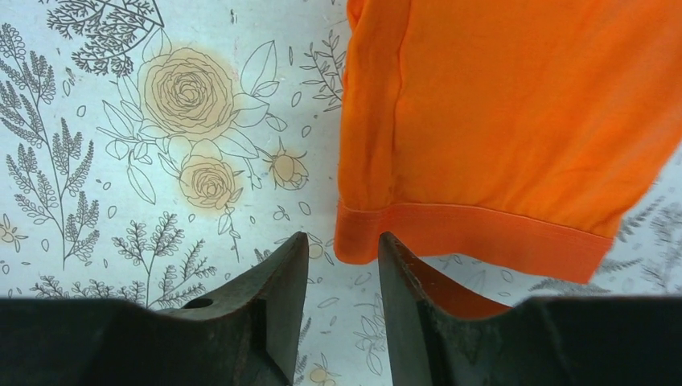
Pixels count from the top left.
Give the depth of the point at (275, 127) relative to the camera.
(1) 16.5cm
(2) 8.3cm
1
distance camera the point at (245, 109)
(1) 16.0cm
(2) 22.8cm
1
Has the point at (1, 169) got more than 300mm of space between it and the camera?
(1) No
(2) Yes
1
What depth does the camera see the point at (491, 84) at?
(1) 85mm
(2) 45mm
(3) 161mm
3
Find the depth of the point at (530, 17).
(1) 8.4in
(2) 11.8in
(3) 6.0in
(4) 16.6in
3
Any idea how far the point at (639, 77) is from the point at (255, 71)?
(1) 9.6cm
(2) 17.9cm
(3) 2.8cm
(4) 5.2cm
2
